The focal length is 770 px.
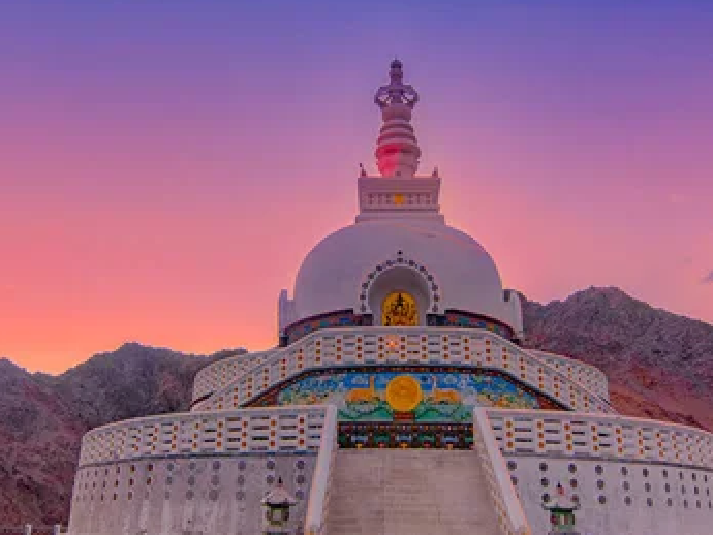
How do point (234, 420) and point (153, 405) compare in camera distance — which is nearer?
point (234, 420)

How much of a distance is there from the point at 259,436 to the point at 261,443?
0.15m

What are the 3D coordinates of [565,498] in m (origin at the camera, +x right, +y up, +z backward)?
(3.45, -3.82, -12.94)

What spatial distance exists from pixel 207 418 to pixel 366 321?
987cm

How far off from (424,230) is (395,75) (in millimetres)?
11261

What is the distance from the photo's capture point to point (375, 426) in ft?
65.6

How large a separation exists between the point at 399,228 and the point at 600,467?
14584 millimetres

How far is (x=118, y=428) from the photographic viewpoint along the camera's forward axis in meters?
20.5

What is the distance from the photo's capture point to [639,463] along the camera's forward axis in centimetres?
1762

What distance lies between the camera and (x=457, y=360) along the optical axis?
21058mm

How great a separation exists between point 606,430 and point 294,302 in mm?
15308

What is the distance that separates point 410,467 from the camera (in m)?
16.9

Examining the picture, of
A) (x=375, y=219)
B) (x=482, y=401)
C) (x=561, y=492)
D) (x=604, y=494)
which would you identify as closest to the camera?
(x=561, y=492)

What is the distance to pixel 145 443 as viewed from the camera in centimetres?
1934

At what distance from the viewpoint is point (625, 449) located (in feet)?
57.9

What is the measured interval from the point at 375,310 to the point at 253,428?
34.6ft

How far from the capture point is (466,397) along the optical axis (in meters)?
20.7

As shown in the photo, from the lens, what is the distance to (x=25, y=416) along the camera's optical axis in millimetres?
65438

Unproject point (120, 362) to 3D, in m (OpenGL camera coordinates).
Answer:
(-24.55, -9.88, -80.44)

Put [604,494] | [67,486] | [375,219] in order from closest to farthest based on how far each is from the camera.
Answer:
[604,494] < [375,219] < [67,486]

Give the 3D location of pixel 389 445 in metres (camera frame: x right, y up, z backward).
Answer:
(0.83, -4.48, -19.69)

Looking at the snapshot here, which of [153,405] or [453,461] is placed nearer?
[453,461]

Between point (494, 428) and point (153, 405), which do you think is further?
point (153, 405)
